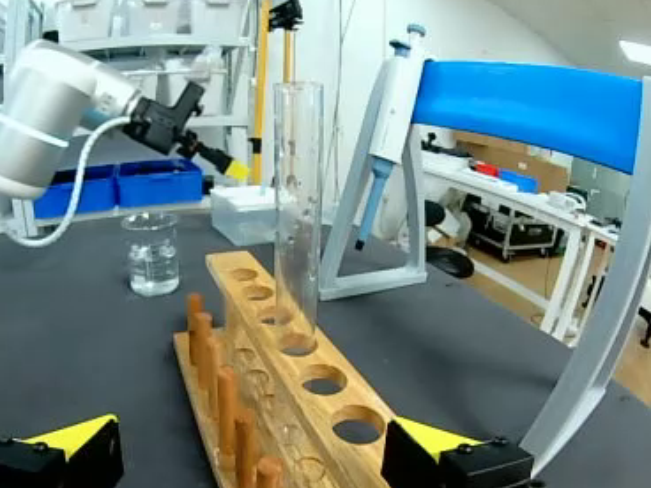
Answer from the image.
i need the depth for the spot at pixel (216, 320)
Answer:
The spot at pixel (216, 320) sits about 14.0 in away.
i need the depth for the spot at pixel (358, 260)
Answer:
The spot at pixel (358, 260) sits about 21.3 in away.
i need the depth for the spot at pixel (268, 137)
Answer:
The spot at pixel (268, 137) sits about 93.7 in away.
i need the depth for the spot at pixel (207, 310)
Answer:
The spot at pixel (207, 310) sits about 14.5 in away.
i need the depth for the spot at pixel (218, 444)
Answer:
The spot at pixel (218, 444) sits about 7.4 in away.
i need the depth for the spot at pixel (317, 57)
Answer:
The spot at pixel (317, 57) sits about 95.5 in away.
